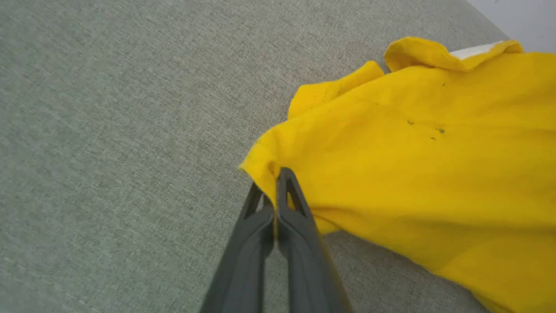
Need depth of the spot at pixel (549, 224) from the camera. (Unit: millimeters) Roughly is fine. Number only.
133
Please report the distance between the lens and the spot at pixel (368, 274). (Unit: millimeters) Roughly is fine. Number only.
152
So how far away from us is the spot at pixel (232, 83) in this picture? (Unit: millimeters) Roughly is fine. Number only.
154
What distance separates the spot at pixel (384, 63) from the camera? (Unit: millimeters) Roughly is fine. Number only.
190
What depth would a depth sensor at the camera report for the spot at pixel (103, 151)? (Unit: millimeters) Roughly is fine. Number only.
131
